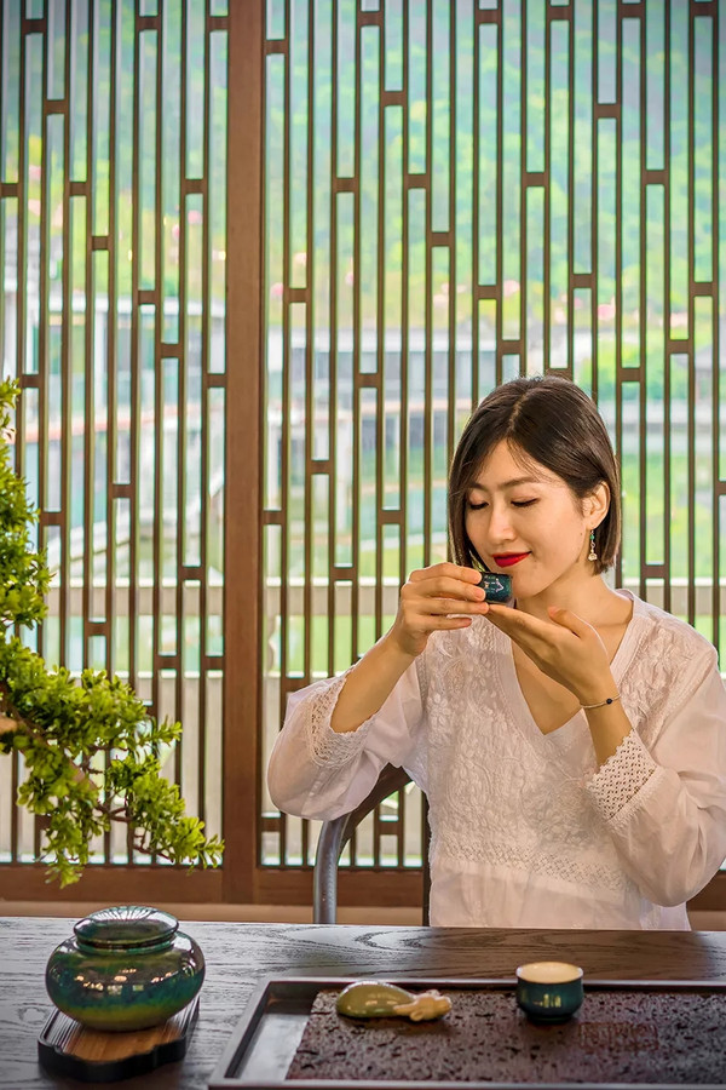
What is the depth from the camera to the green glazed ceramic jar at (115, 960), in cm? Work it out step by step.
Opposite edges: (45, 968), (205, 968)
Real size parallel to the image plane ≈ 11.9 cm
Size in the image = 205 - 45 = 160 px
Focal length ≈ 2650 px
Distance from the camera = focal length · real size / size in the image = 2650 · 11.9 / 160 = 197.1 cm
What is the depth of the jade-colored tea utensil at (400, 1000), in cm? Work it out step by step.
Opposite edges: (336, 1000), (451, 1004)
Real size parallel to the image plane ≈ 8.7 cm
Size in the image = √((451 - 336)² + (1004 - 1000)²) = 115 px
Distance from the camera = focal length · real size / size in the image = 2650 · 8.7 / 115 = 200.5 cm
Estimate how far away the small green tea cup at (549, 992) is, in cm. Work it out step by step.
Opposite edges: (516, 992), (583, 992)
Real size parallel to the image plane ≈ 5.0 cm
Size in the image = 583 - 516 = 67 px
Distance from the camera = focal length · real size / size in the image = 2650 · 5.0 / 67 = 197.8 cm
